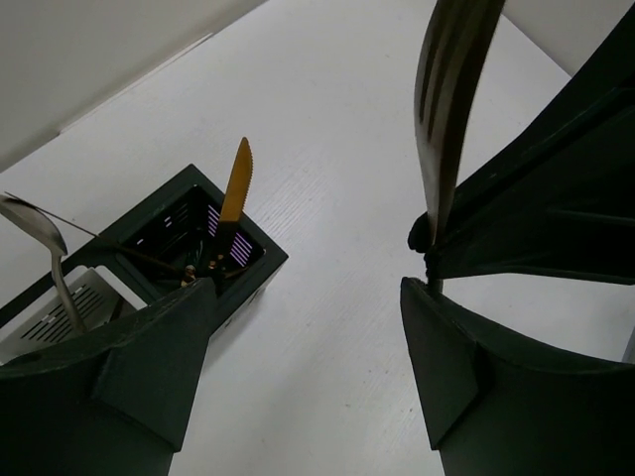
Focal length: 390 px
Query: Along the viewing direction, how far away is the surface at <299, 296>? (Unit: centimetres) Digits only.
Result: 42.8
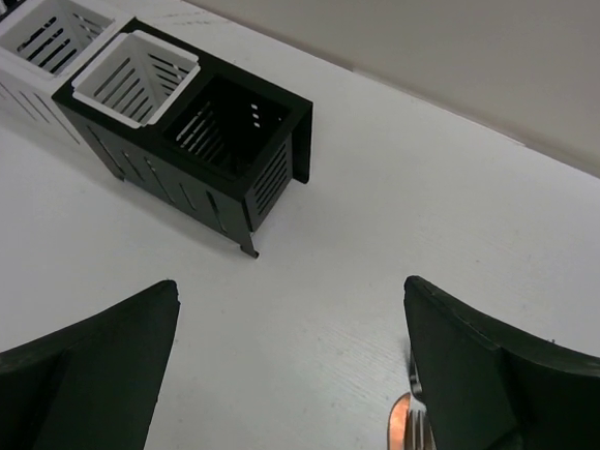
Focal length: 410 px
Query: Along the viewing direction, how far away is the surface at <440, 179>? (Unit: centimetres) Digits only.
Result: 45.5
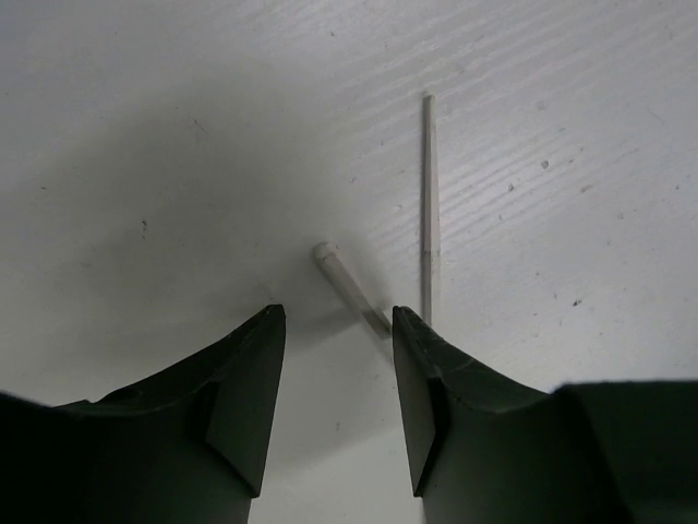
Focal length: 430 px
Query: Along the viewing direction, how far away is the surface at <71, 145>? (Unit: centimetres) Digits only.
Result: 11.6
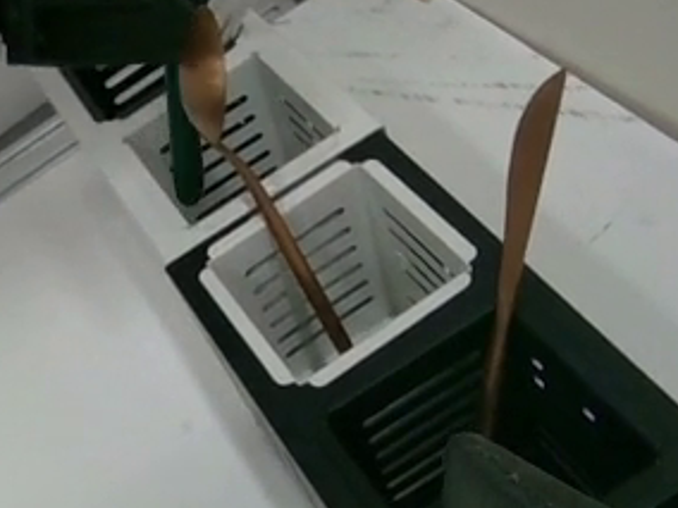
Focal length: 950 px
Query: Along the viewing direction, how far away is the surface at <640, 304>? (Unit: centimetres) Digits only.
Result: 47.5
